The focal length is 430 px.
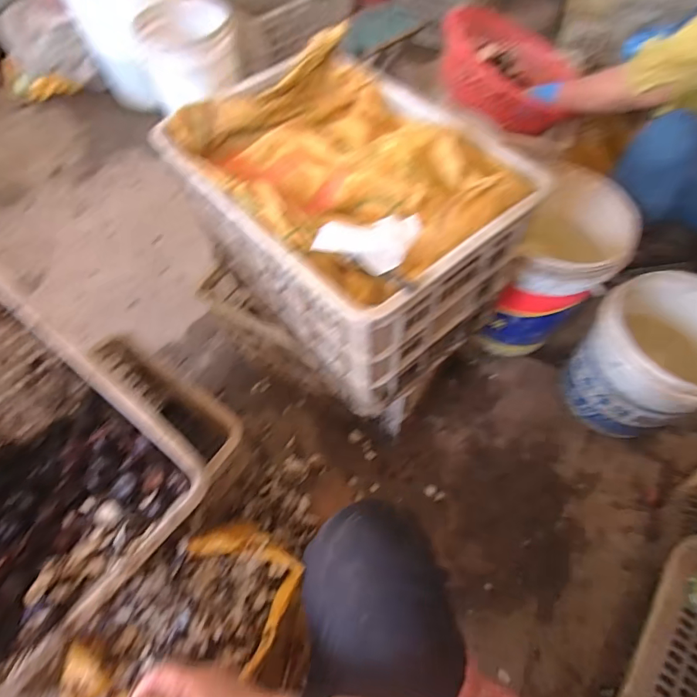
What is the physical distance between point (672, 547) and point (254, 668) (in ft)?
2.544

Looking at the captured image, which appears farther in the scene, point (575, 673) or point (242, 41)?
point (242, 41)

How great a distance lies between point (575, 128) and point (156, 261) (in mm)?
1231

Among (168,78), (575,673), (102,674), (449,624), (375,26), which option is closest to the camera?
(449,624)

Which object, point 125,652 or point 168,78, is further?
point 168,78

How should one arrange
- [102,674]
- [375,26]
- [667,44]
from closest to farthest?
[102,674] < [667,44] < [375,26]

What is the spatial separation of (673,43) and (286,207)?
90.3 centimetres

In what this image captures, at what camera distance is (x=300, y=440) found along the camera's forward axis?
1.029 meters

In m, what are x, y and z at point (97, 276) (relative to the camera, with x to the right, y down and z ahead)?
(-0.791, -0.227, 1.365)

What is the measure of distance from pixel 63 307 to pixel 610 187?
1.434m

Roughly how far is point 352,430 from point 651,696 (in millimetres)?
694

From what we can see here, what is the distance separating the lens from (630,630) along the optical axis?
0.829 metres

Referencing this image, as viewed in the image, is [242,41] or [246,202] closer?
[246,202]

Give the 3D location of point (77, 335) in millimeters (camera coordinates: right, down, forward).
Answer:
(-724, -34, 1157)

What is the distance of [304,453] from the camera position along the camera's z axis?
3.323 feet

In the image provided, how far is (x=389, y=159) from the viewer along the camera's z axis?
592 mm

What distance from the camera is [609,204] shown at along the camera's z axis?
0.904m

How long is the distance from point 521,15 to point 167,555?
2.390 meters

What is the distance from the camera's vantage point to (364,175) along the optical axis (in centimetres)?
58.6

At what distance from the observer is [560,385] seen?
1075 millimetres

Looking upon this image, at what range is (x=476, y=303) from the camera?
2.317 feet

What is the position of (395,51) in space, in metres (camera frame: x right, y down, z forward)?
(0.170, -1.081, 1.577)

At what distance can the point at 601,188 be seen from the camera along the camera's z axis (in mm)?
915
